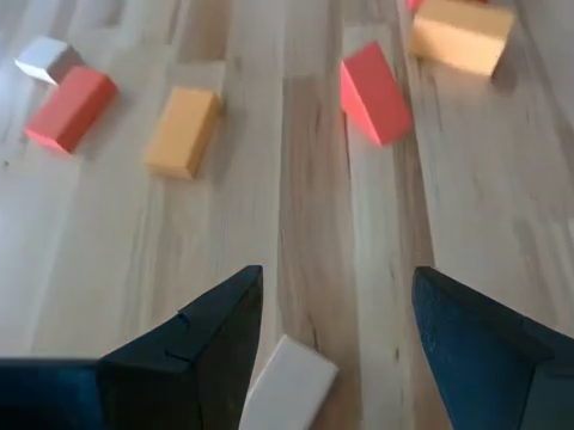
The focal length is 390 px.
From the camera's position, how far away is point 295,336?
0.21 meters

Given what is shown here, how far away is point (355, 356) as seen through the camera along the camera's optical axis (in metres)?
0.20

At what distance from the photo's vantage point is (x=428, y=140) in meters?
0.25

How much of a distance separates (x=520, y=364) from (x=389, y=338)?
0.14 meters

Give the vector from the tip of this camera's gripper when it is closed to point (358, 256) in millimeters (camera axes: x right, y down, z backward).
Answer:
(24, 3, -111)

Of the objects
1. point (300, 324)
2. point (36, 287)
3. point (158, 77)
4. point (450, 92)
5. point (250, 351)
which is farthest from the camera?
point (158, 77)

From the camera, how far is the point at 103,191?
25.7 cm

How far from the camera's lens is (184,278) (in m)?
0.23

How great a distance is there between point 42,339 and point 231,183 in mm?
138

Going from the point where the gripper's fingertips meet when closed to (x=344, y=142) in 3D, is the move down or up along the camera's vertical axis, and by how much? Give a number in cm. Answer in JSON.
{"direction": "up", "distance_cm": 6.7}

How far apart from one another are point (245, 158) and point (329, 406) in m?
0.15

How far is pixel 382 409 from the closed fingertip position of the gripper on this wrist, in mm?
113

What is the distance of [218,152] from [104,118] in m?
0.09

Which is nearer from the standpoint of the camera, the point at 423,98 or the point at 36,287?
the point at 36,287

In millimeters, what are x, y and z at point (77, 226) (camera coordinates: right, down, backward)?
(-131, 7, -248)

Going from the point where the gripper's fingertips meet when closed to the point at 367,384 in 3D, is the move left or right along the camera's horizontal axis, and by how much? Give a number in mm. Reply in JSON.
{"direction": "right", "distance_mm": 24}

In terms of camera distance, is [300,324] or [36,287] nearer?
[300,324]

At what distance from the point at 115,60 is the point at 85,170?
0.10 meters

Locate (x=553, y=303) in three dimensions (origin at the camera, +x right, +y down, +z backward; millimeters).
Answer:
(142, 47, -196)

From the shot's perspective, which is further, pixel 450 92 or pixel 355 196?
pixel 450 92

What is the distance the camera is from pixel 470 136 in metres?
0.24

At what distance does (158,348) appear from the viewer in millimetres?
63

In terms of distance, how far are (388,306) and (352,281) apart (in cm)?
2.3

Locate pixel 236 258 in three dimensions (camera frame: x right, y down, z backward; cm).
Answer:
(-2.9, 2.5, -22.8)

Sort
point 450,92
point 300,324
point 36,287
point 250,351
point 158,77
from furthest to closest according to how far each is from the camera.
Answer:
1. point 158,77
2. point 450,92
3. point 36,287
4. point 300,324
5. point 250,351

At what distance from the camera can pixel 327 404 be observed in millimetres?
190

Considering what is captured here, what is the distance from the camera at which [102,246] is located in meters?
0.24
